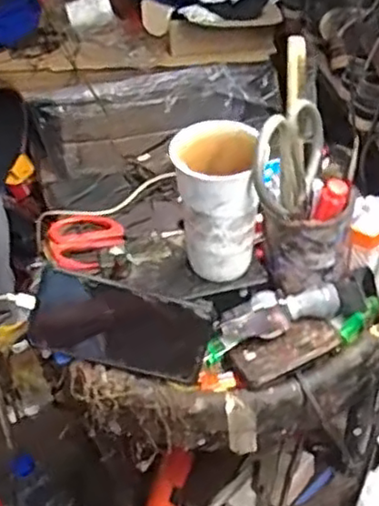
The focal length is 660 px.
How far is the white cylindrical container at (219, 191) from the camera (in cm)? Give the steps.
Opposite edges: (213, 120), (213, 283)
Real size ~ 15.4 cm
Size in the image = 283 - 120 = 163 px
Distance from the camera = focal length * real size / size in the image = 660 * 15.4 / 163 = 62.4 cm
